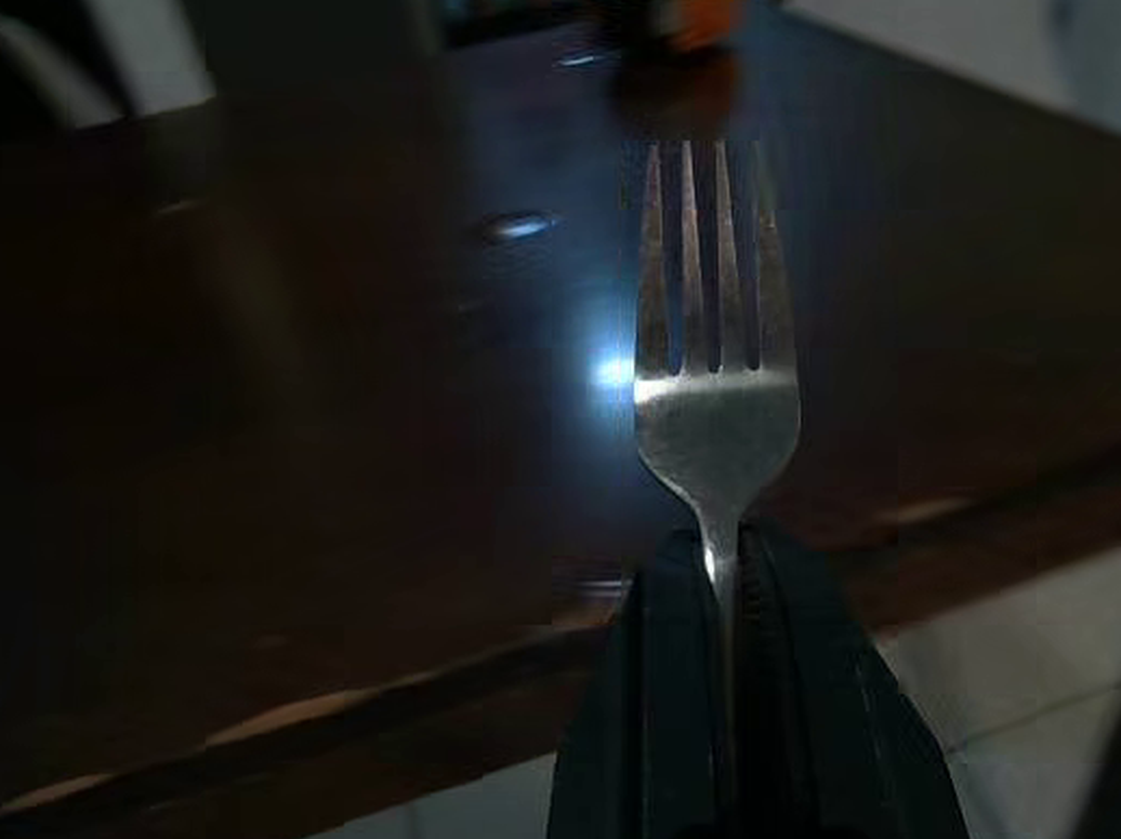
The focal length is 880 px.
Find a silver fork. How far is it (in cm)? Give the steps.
Pixel: (715, 420)
Edge pixels: (639, 441), (795, 441)
Apparent size = 795 − 639 = 156 px
True size ≈ 2.1 cm
Distance = focal length × true size ÷ apparent size = 880 × 2.1 ÷ 156 = 11.8 cm
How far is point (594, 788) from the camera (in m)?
0.07
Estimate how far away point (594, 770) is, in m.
0.07
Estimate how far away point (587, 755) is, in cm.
7.4
